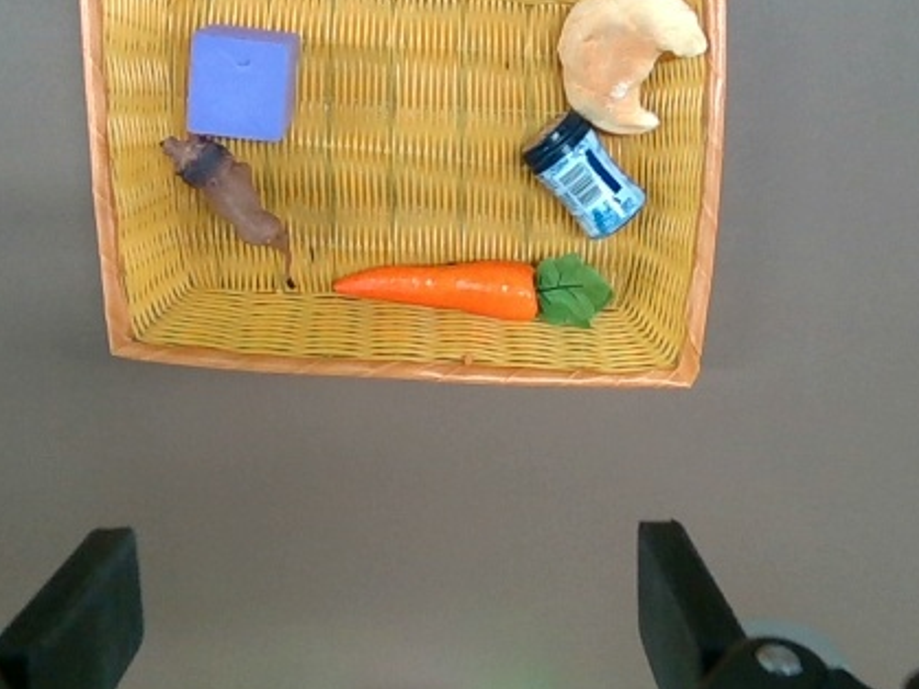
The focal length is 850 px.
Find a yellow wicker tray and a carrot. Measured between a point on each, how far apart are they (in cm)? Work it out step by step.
Yellow wicker tray: at (426, 25), depth ≈ 56.9 cm
Carrot: at (562, 290), depth ≈ 58.0 cm
Difference in the image plane ≈ 20.1 cm
Depth difference = 58.0 − 56.9 = 1.1 cm
Distance = √(difference in the image plane² + depth difference²) = √(20.1² + 1.1²) = 20.1 cm
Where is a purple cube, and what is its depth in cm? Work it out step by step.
Position in the image: (240, 69)
Opposite edges: (237, 136), (247, 29)
Span in the image = √((247 − 237)² + (136 − 29)²) = 107 px
Real span ≈ 6.6 cm
Depth = focal length × real span / span in the image = 850 × 6.6 / 107 = 52.4 cm
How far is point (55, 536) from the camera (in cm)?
65.0
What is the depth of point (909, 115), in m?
0.581
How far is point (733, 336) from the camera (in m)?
0.614
